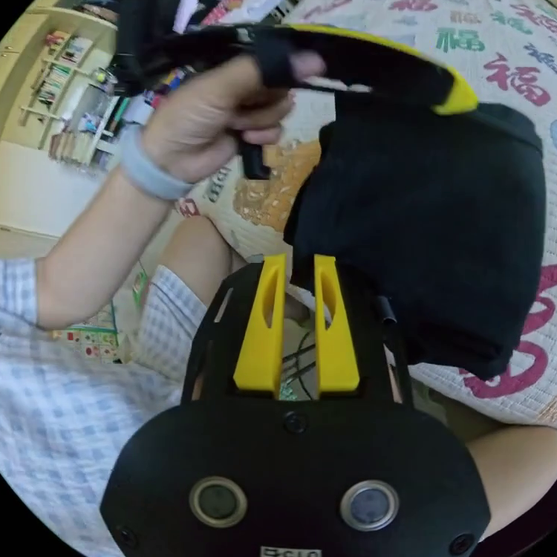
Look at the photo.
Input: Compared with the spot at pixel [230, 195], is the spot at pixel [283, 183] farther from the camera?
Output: No.
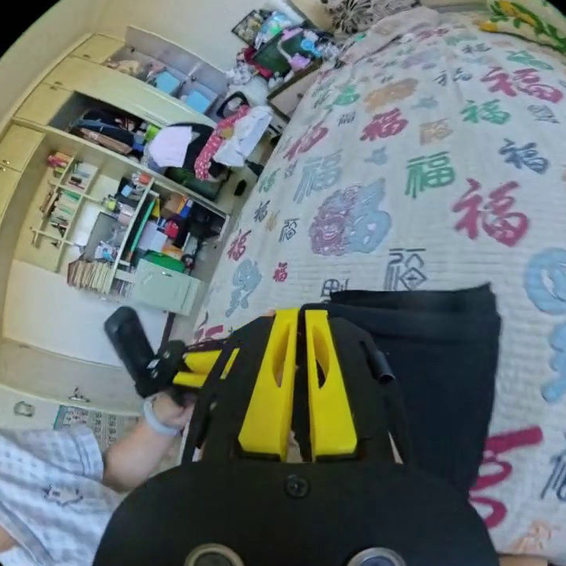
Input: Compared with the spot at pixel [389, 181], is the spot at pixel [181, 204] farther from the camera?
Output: Yes.
